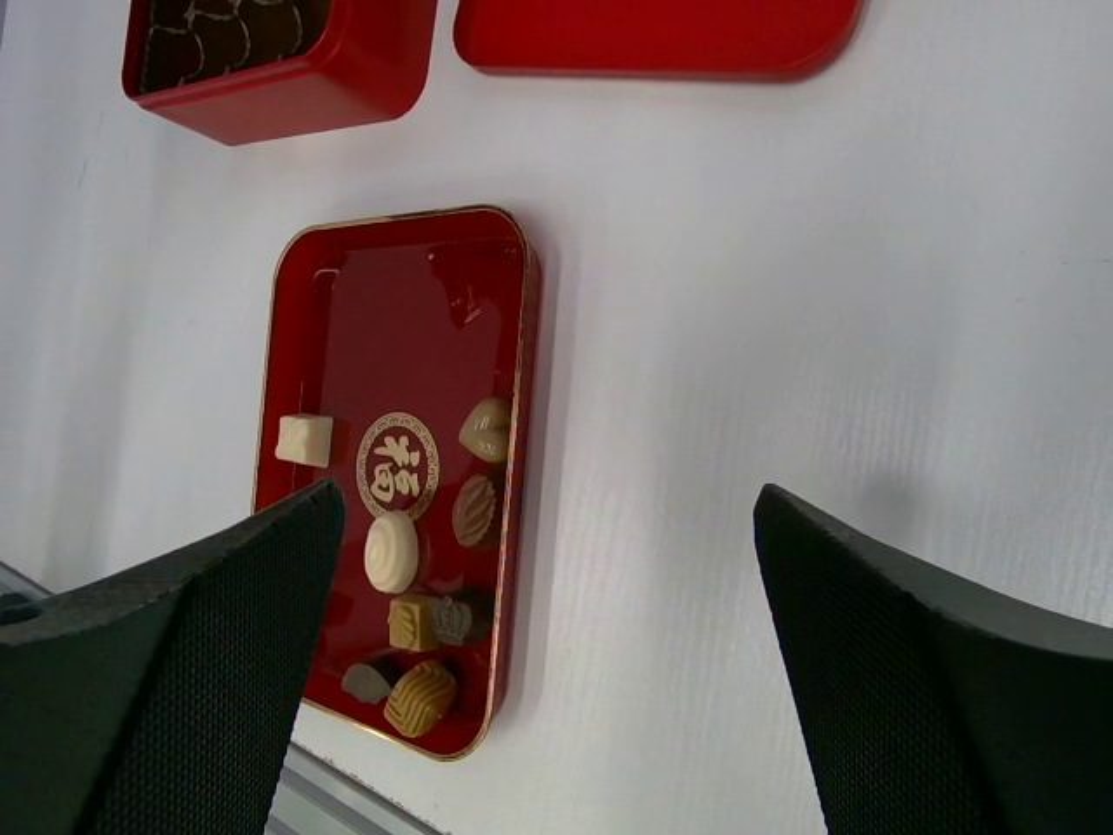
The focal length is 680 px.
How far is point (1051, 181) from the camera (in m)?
0.204
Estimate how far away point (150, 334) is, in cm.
46.2
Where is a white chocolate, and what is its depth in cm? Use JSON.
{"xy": [303, 434], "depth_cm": 34.7}
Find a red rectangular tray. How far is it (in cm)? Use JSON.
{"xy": [360, 77], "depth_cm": 31.8}
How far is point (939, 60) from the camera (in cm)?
22.2
